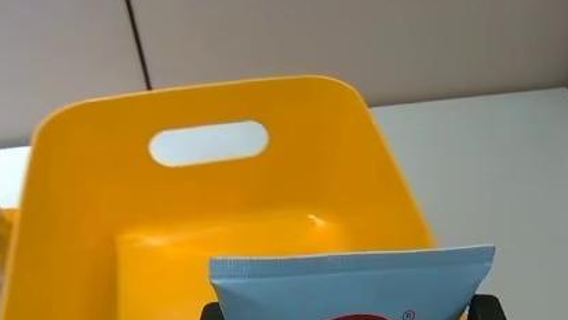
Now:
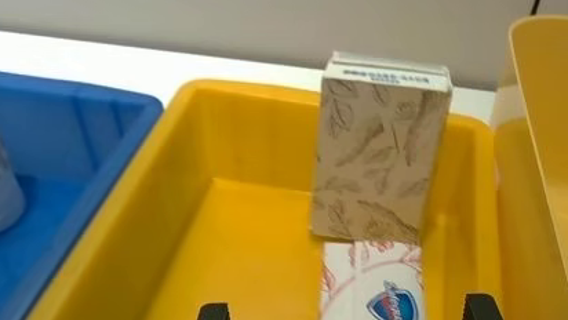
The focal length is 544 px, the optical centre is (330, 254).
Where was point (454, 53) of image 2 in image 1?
hidden
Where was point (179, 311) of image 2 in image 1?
out of view
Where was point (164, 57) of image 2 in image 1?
out of view
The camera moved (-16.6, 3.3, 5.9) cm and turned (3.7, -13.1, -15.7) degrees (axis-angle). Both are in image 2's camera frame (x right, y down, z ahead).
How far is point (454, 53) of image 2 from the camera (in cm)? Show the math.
Same point in image 1: hidden, so can't triangulate
Depth by eye ≈ 40.7 cm
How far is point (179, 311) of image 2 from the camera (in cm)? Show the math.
Same point in image 1: out of view, so can't triangulate
Depth by eye ≈ 27.8 cm
